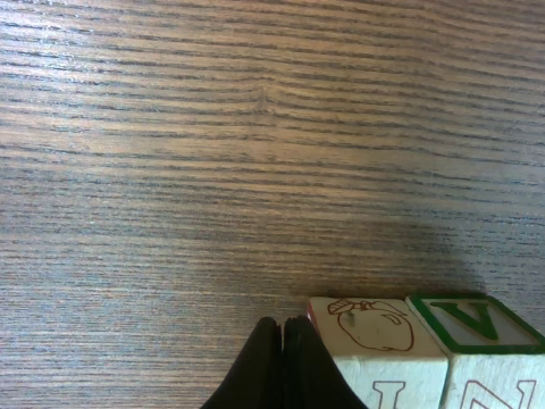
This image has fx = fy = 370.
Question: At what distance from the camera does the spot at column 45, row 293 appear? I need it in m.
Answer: approx. 0.111 m

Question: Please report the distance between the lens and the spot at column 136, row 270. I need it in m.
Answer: approx. 0.110 m

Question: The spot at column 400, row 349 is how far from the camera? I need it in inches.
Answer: approx. 3.5 in

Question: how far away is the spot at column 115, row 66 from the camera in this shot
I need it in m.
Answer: approx. 0.096 m

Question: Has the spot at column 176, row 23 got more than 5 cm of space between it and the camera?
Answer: yep

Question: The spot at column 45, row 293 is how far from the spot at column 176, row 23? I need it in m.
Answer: approx. 0.085 m

